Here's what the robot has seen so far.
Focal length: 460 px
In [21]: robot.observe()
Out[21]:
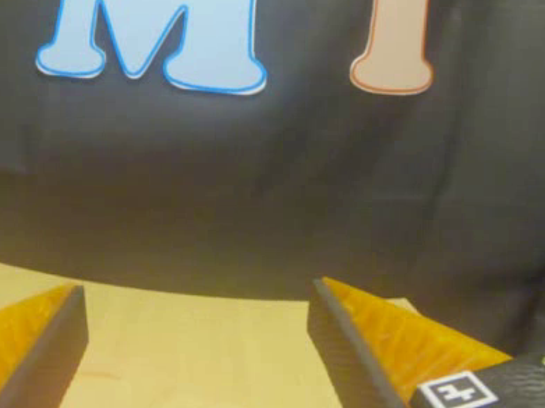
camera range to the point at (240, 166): 63 cm
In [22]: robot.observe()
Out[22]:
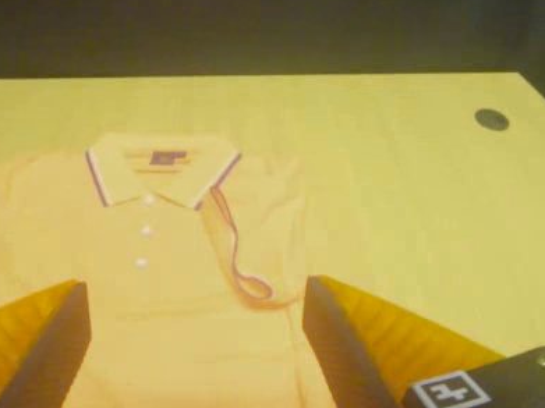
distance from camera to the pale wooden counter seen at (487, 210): 46 cm
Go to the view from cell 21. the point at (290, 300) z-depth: 72 cm
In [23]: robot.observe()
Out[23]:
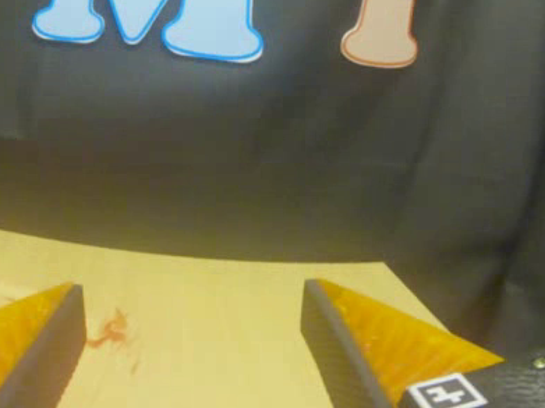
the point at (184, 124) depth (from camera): 63 cm
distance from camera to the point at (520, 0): 62 cm
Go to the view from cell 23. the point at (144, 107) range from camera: 61 cm
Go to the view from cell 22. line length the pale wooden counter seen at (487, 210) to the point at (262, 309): 27 cm
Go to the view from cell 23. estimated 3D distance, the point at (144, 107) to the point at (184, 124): 7 cm
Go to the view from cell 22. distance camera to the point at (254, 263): 38 cm
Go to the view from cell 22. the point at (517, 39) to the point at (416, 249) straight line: 49 cm
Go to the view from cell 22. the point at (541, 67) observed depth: 67 cm
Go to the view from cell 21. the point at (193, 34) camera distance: 57 cm
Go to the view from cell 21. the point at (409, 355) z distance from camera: 11 cm
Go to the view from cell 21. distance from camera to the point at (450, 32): 62 cm
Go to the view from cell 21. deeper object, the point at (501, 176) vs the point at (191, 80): The point at (501, 176)
